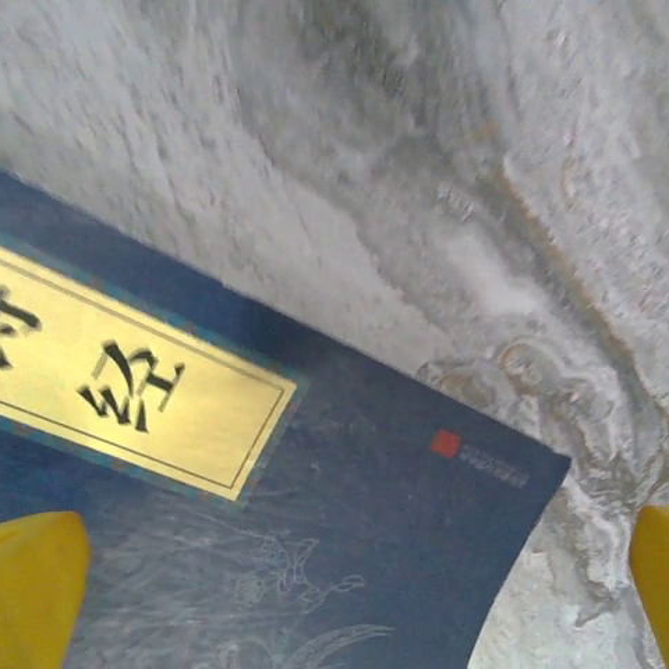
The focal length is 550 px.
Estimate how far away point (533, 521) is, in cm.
15.0
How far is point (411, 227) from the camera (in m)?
0.148
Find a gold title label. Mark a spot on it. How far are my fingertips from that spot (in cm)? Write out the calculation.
Where the fingertips would meet: pixel (356, 541), depth ≈ 9.3 cm
Gold title label: pixel (75, 370), depth ≈ 11.0 cm
Ahead = object depth - fingertip depth = 11.0 - 9.3 = 1.7 cm
Right of the fingertips ≈ -5.7 cm
Down from the fingertips ≈ -2.8 cm
Distance = √(ahead² + right² + down²) = √(1.7² + (-5.7)² + (-2.8)²) = 6.6 cm
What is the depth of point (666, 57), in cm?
17.8
